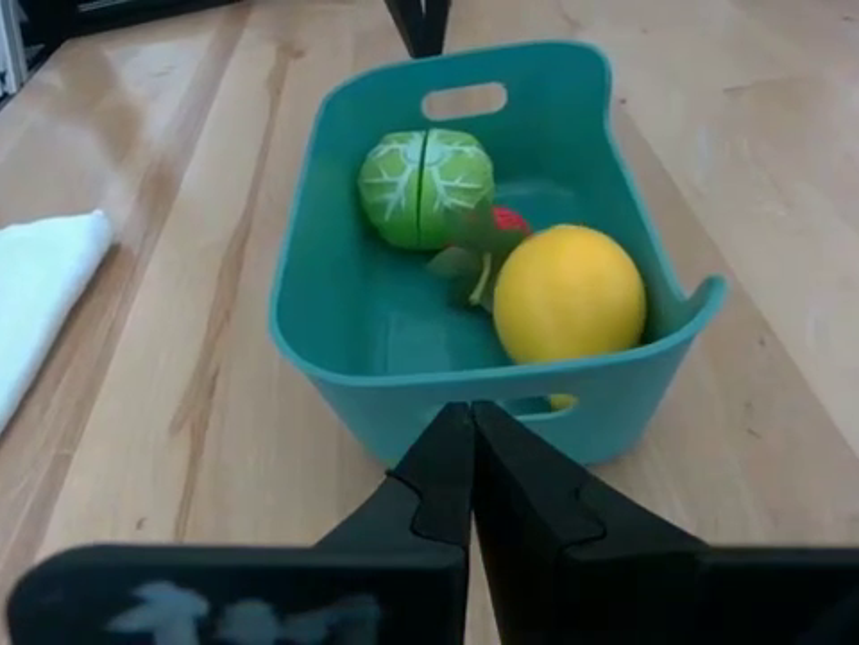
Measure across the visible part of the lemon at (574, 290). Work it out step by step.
Real size ≈ 4.1 cm
Edges: (494, 302), (641, 281)
Size in pixels = √((641 - 494)² + (302 - 281)²) = 148 px
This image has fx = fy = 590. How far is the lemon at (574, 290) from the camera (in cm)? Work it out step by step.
Depth = focal length × real size / size in pixels = 590 × 4.1 / 148 = 16.3 cm
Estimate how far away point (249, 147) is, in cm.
33.0
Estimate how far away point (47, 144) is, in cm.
38.3
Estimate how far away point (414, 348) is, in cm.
20.1
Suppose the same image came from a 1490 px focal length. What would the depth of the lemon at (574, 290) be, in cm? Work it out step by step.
Depth = focal length × real size / size in pixels = 1490 × 4.1 / 148 = 41.3 cm
